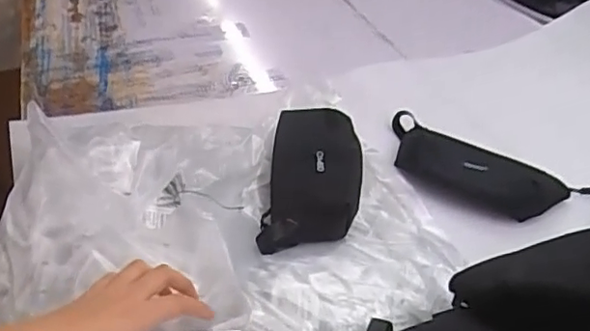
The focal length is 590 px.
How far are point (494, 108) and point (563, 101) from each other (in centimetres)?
10.5

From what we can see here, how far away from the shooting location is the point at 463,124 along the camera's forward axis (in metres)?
1.08

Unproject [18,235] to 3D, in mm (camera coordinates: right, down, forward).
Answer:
(-260, 67, 533)

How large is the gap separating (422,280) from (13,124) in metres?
0.57

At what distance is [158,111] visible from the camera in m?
0.83

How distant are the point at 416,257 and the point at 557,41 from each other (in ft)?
1.89

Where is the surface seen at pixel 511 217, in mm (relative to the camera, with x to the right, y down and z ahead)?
(233, 57, 682)

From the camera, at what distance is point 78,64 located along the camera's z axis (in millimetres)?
944

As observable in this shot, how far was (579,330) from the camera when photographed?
44.4 cm

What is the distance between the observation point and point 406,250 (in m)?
0.59

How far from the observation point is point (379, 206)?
2.110ft

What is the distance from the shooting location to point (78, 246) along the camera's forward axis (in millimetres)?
509

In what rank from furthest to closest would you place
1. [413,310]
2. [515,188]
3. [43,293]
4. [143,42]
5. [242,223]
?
[143,42]
[515,188]
[242,223]
[413,310]
[43,293]

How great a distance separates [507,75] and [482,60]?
5.6 cm

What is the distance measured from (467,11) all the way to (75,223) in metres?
1.00

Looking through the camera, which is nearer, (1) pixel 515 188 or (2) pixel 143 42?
(1) pixel 515 188

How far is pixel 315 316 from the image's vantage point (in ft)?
1.68

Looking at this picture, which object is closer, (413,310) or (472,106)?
(413,310)

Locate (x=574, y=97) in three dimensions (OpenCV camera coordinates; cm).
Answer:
(45.4, -11.1, 104.6)

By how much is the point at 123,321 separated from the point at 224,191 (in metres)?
0.24

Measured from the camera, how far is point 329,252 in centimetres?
57.7

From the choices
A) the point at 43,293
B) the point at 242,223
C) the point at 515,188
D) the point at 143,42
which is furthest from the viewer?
the point at 143,42

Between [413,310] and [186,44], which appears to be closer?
[413,310]
